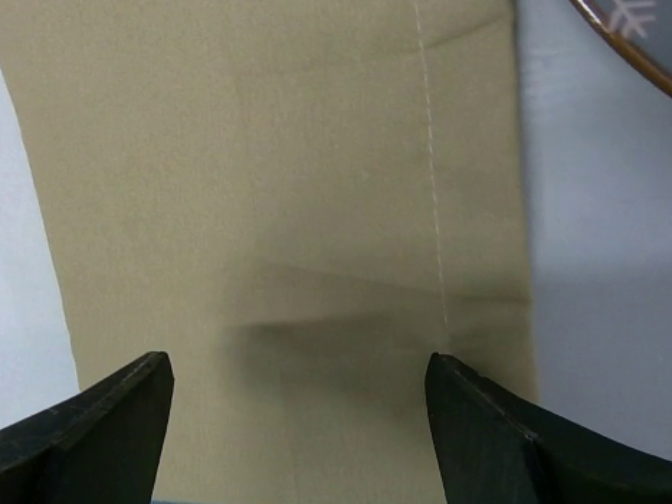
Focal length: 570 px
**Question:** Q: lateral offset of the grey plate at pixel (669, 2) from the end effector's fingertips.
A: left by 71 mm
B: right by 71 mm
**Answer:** B

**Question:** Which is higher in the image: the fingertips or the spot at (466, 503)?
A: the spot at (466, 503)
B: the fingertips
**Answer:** B

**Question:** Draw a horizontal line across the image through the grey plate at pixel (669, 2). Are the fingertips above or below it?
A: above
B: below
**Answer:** B

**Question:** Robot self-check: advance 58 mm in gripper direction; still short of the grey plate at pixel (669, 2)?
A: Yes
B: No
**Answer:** B

